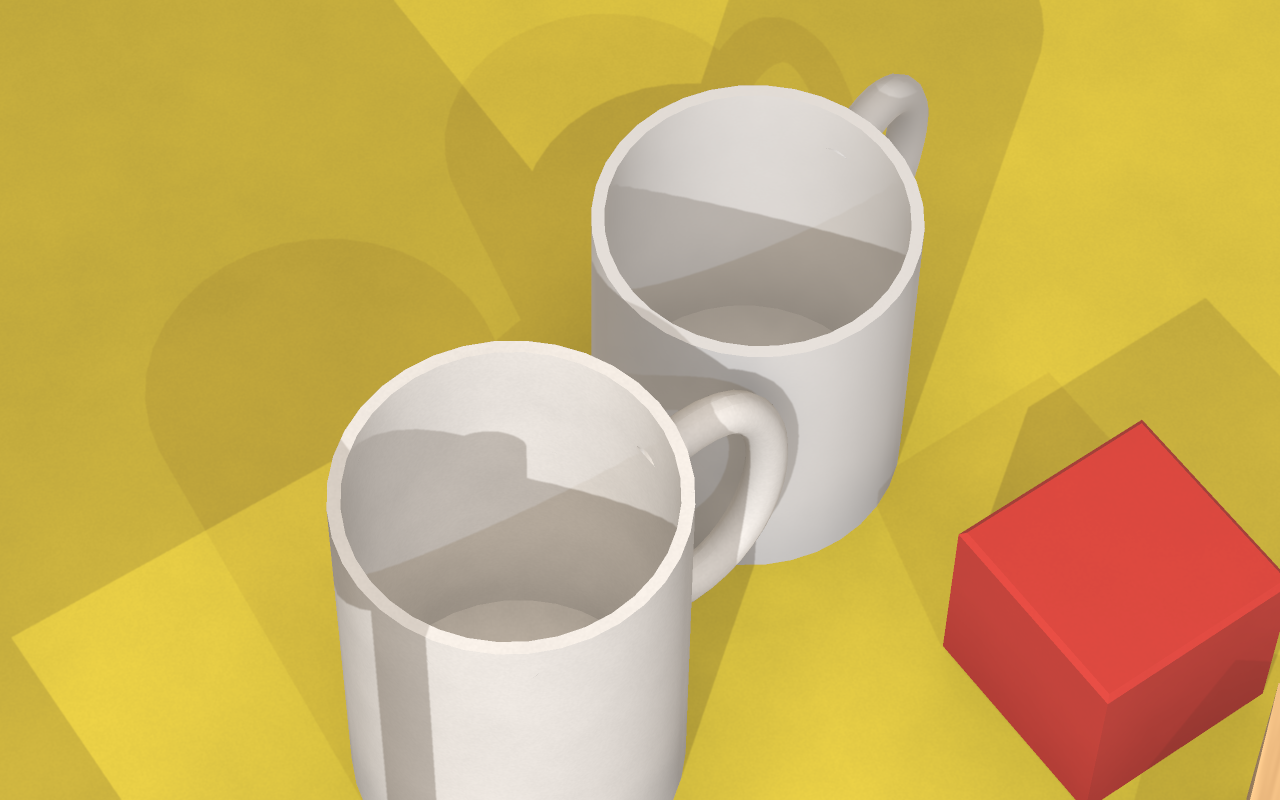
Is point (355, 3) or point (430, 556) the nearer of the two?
point (430, 556)

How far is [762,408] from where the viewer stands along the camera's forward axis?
946mm

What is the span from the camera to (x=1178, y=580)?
0.962 meters

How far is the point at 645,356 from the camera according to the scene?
967mm

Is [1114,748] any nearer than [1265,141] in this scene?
Yes

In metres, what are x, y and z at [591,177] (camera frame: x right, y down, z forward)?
(-0.013, -0.058, 1.089)

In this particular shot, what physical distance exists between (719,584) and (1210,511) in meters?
0.125

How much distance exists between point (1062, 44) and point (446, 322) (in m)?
0.184

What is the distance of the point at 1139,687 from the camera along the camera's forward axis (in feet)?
3.119

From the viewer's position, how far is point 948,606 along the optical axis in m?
0.997

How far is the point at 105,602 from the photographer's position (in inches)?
40.12

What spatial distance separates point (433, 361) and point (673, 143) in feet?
0.341

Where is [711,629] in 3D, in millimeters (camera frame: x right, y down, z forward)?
(17, 55, 1017)

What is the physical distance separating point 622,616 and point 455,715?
1.87 inches

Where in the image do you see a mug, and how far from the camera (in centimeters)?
(771, 267), 104.8 centimeters

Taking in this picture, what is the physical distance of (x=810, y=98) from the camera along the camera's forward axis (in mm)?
989

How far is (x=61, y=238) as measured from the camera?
107.7 cm

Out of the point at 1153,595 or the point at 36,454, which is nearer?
the point at 1153,595
